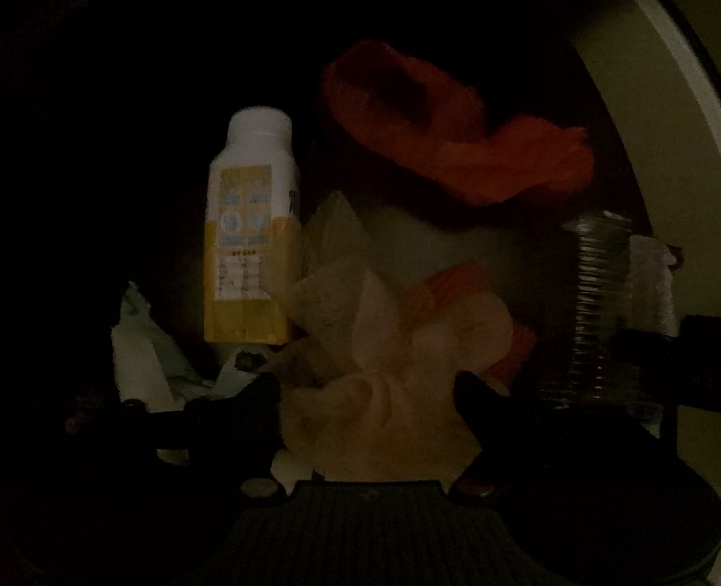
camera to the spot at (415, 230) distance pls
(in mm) about 227 millimeters
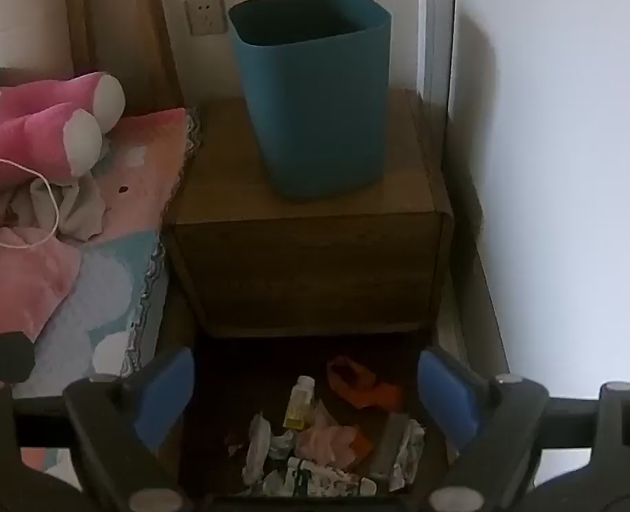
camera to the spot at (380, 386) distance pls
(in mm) about 1047 millimeters
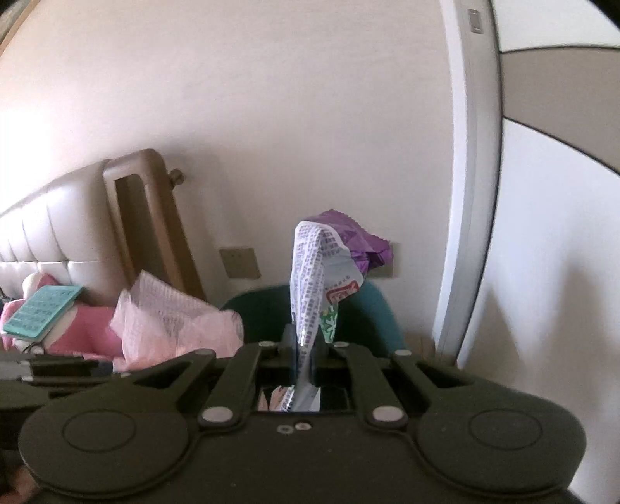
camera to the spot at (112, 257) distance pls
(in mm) about 544 millimeters
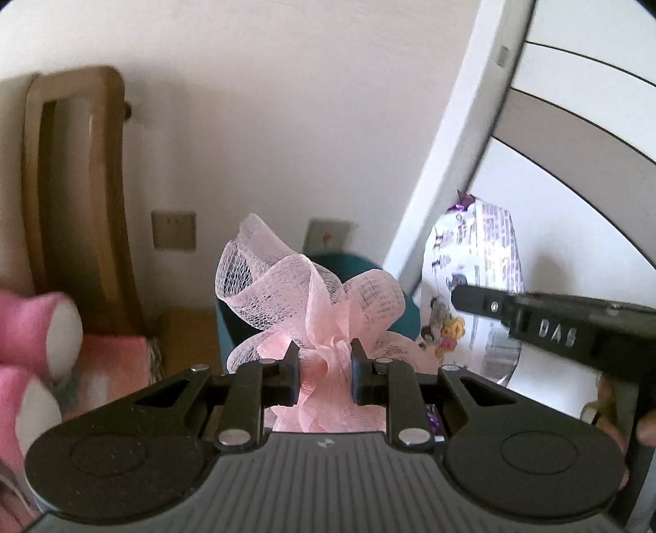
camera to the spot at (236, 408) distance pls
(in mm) about 69 millimeters
